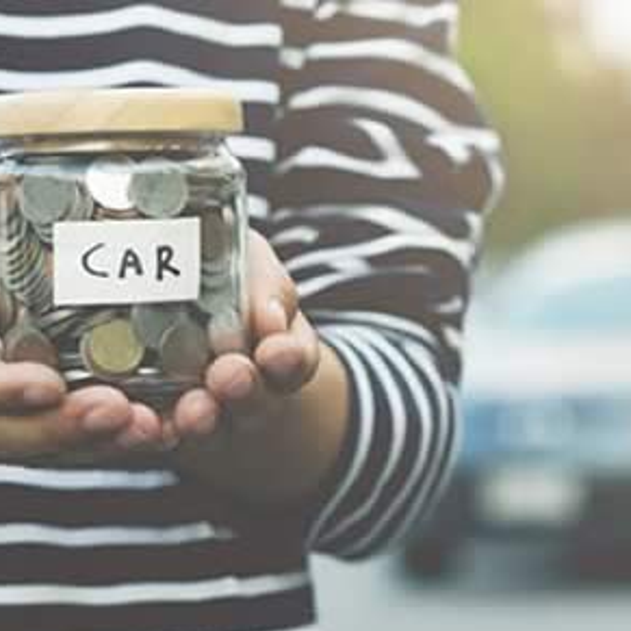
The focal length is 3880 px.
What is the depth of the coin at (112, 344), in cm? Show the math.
Opposite edges: (80, 348), (145, 348)
Actual span ≈ 2.1 cm
Apparent span = 145 - 80 = 65 px
Depth = focal length × actual span / apparent span = 3880 × 2.1 / 65 = 125.4 cm
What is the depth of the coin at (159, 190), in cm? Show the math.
Opposite edges: (129, 191), (189, 191)
Actual span ≈ 2.0 cm
Apparent span = 189 - 129 = 60 px
Depth = focal length × actual span / apparent span = 3880 × 2.0 / 60 = 129.3 cm
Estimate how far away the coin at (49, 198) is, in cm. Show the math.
Opposite edges: (19, 197), (79, 197)
Actual span ≈ 2.0 cm
Apparent span = 79 - 19 = 60 px
Depth = focal length × actual span / apparent span = 3880 × 2.0 / 60 = 129.3 cm
